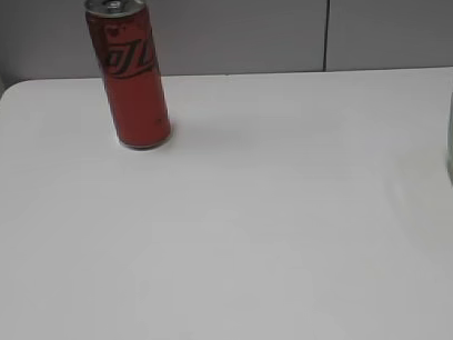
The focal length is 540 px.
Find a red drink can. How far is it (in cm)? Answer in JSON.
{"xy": [128, 70], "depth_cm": 49.7}
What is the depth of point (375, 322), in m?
0.41
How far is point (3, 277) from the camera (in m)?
0.43
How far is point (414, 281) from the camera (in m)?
0.44
